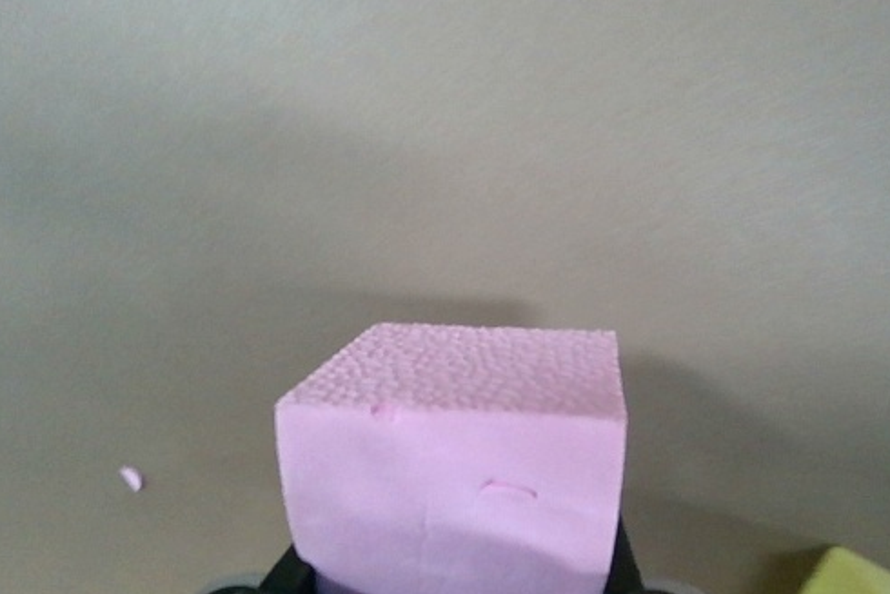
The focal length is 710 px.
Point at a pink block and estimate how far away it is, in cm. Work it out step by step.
Location: (453, 456)
Endpoints: (289, 524), (616, 524)
Size in the image = 616 − 289 = 327 px
Actual size ≈ 5.5 cm
Distance from the camera = focal length × actual size ÷ size in the image = 710 × 5.5 ÷ 327 = 11.9 cm
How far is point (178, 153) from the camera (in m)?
0.209
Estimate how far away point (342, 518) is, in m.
0.116
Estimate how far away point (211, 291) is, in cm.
21.6
